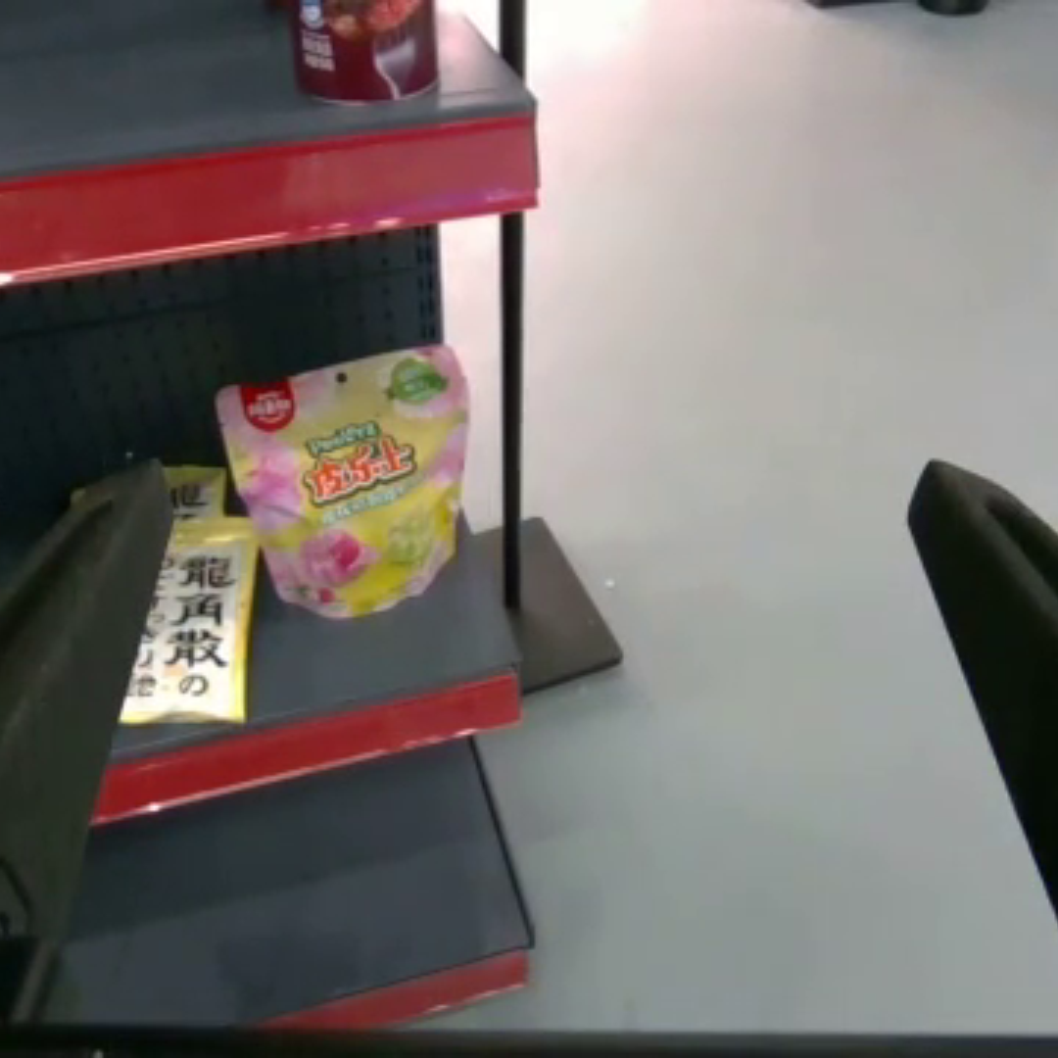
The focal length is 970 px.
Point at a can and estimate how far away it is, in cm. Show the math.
Pixel: (342, 77)
Edge pixels: (295, 51), (436, 51)
Size in the image = 436 - 295 = 141 px
Actual size ≈ 6.0 cm
Distance = focal length * actual size / size in the image = 970 * 6.0 / 141 = 41.3 cm
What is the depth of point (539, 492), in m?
1.61
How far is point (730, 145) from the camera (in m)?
2.41
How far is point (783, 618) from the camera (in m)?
1.44
